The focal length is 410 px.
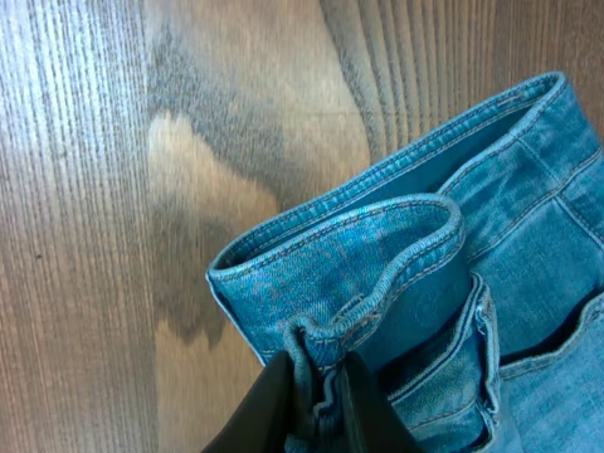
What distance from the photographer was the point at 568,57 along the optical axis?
176 mm

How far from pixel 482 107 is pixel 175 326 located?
17.4 centimetres

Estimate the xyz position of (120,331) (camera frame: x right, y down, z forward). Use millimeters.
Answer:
(-86, 50, 197)

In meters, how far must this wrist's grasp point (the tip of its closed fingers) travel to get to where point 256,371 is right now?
0.115

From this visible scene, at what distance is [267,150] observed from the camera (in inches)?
7.19

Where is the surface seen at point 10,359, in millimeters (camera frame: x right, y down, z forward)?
(-139, 63, 199)

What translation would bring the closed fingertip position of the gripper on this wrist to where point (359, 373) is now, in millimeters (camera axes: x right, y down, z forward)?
(8, -5, -16)

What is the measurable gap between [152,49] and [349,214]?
0.109 m

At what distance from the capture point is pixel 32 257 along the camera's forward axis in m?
0.191

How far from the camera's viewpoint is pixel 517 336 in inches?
7.62

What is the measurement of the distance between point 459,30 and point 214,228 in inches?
5.49

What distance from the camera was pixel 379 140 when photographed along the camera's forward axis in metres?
0.182

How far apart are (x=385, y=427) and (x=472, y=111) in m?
0.157

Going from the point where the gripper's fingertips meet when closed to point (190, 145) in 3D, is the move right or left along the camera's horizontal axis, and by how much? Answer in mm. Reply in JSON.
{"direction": "left", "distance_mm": 52}

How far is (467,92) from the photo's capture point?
179mm

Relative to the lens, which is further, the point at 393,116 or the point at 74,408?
the point at 74,408

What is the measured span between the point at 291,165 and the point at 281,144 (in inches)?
0.41

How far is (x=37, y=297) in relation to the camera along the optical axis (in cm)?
19.4

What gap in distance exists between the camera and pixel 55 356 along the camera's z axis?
19.9 cm

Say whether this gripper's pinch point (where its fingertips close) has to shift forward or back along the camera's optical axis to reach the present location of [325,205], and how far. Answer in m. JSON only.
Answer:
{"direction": "forward", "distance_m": 0.090}

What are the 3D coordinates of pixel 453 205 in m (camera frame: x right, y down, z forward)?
(0.066, -0.009, 0.174)

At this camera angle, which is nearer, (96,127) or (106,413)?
(96,127)

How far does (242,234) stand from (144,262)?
1.86 inches

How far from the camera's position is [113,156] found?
183 millimetres
